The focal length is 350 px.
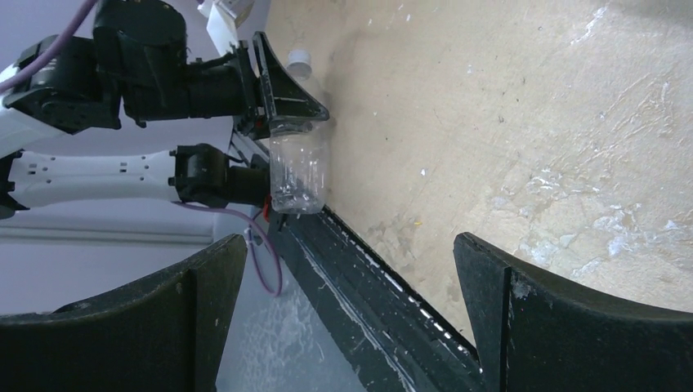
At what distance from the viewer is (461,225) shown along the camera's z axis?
0.921 feet

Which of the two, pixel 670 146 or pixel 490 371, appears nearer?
pixel 490 371

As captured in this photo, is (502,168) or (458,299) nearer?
(502,168)

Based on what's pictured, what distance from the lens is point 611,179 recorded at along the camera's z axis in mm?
197

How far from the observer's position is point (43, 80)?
0.308 metres

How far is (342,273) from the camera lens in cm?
40.7

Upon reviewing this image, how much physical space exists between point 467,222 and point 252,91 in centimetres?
26.1

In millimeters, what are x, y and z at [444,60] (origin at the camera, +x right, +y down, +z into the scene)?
(81, -124, 310)

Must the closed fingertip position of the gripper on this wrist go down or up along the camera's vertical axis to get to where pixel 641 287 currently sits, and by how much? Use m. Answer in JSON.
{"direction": "down", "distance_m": 0.029}

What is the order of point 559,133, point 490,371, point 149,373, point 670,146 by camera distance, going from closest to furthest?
point 149,373
point 490,371
point 670,146
point 559,133

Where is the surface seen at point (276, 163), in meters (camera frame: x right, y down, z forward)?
(-0.098, -0.048, 0.453)

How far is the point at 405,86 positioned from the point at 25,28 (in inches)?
26.79

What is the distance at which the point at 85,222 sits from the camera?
2.472 ft

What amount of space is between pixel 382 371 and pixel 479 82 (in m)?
0.267

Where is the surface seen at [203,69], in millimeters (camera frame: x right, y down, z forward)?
(-156, -137, 365)

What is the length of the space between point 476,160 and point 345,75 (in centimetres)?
24.0

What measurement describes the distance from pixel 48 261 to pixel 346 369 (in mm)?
733

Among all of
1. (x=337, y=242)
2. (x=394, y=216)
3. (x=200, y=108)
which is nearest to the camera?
(x=394, y=216)

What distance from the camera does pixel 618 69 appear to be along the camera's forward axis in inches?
7.86

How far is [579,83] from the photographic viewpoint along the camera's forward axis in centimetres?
21.6

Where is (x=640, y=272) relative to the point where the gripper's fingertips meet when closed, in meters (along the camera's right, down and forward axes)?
(0.152, 0.022, 0.033)

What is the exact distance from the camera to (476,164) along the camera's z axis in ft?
0.896

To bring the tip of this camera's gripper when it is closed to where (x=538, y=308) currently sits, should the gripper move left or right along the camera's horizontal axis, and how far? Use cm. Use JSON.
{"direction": "right", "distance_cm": 4.5}

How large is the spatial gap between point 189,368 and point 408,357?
249 mm

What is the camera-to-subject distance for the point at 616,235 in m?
0.193

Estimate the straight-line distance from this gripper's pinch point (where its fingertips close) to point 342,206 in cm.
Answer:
27.6

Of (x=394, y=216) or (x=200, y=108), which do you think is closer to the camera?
(x=394, y=216)
